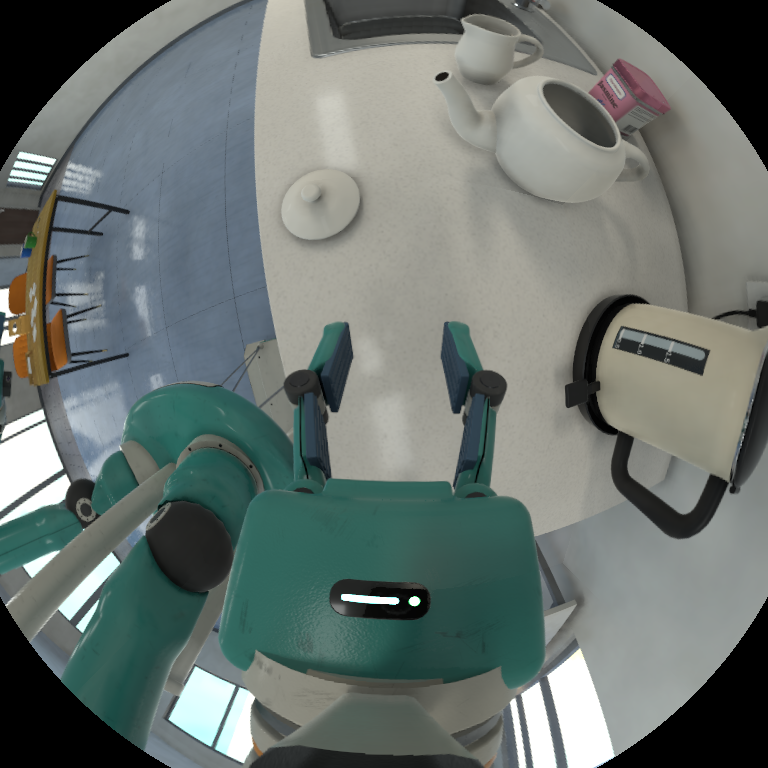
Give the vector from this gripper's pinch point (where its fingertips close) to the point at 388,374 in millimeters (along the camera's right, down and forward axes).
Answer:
(-2, 6, 137)

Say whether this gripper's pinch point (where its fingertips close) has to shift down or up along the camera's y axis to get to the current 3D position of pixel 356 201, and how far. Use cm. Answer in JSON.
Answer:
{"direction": "up", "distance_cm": 16.6}

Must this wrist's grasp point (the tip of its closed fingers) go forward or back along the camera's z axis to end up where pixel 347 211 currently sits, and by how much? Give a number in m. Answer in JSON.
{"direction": "forward", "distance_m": 0.085}

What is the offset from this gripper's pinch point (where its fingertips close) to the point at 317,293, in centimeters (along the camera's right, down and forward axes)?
(-7.5, -7.8, 12.1)

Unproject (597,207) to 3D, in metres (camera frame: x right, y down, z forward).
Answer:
(0.267, -0.220, 0.200)

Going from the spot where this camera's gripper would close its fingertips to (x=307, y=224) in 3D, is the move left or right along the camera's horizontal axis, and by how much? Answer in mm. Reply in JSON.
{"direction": "left", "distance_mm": 82}

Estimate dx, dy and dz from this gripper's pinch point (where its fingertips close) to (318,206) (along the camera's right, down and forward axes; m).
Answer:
(-0.070, -0.158, 0.078)

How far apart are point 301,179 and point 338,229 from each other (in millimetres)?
79

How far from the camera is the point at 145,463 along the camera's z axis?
14.26 inches

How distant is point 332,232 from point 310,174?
7.9 cm

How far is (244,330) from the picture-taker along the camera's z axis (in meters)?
1.198

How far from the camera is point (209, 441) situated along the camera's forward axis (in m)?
0.324

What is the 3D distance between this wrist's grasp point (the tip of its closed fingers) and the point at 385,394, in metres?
0.145

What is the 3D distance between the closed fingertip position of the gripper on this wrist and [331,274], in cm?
16.1

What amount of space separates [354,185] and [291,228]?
0.257 feet

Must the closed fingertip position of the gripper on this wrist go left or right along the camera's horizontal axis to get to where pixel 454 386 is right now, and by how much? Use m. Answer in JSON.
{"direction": "right", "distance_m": 0.024}

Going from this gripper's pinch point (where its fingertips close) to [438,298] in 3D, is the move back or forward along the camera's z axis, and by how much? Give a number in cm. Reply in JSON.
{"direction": "forward", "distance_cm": 11.4}

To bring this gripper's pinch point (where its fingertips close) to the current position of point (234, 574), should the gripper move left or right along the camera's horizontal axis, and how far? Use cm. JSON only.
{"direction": "left", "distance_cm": 3.9}

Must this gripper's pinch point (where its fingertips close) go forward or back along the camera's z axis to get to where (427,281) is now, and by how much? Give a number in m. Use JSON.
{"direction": "forward", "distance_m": 0.111}

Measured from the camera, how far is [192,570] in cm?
16.3
